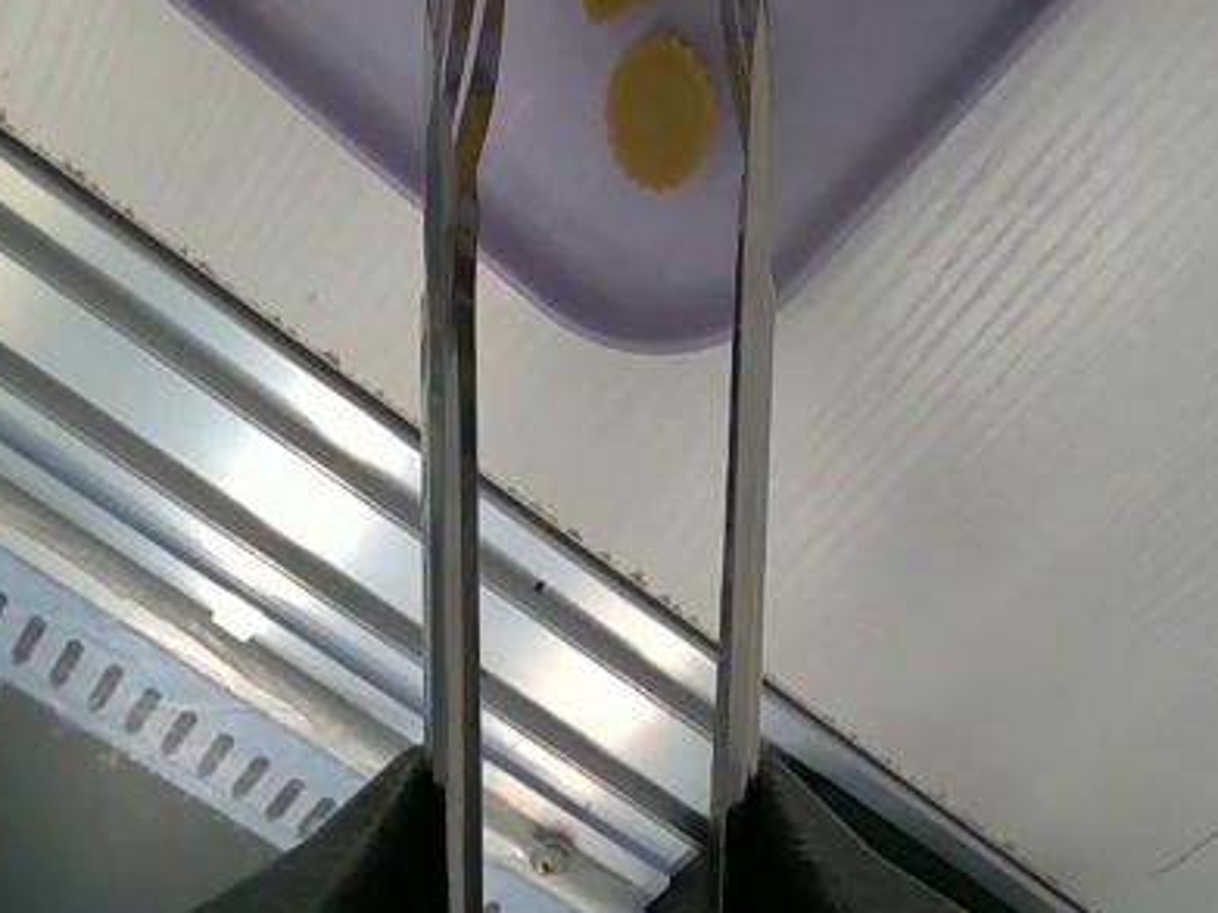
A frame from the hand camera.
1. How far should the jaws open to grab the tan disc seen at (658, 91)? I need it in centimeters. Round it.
2
